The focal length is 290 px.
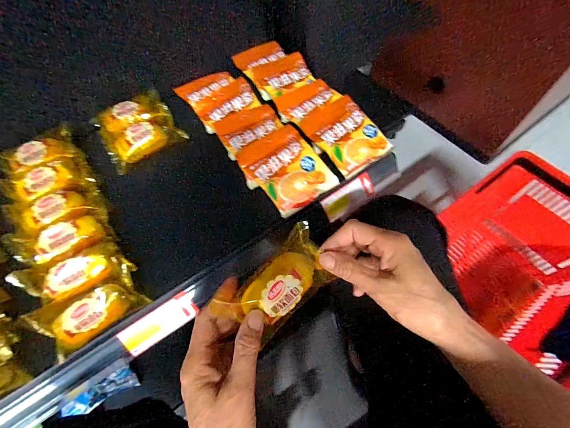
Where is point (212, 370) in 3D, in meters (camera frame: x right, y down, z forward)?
(-0.062, 0.134, 0.247)

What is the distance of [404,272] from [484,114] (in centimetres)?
85.4

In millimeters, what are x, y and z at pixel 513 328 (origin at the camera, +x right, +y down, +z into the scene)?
(528, 264, 668)

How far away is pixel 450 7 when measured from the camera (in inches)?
31.55

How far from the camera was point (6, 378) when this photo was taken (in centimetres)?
31.5

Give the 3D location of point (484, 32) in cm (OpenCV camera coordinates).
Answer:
(53.3, -48.3, 77.1)

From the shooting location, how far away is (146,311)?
0.366 m

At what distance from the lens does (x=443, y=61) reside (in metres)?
0.883

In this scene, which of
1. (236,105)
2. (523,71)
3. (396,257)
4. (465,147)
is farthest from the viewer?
(465,147)

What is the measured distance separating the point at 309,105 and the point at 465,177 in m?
0.678

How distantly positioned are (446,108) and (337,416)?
36.70 inches

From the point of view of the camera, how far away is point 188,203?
19.97 inches

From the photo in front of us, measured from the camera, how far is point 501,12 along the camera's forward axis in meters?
0.720

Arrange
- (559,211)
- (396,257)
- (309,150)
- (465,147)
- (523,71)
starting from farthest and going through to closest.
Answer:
(465,147) → (523,71) → (559,211) → (309,150) → (396,257)

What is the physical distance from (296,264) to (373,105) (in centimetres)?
93.8

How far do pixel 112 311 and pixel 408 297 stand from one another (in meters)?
0.325

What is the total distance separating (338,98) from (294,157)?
0.144 metres

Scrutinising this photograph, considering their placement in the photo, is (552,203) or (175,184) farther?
(552,203)

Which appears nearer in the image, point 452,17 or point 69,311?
point 69,311

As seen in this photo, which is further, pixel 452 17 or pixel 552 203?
pixel 452 17

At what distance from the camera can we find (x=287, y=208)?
0.416 m

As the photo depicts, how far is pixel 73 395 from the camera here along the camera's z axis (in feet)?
1.772

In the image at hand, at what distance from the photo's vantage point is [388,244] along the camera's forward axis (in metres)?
0.266
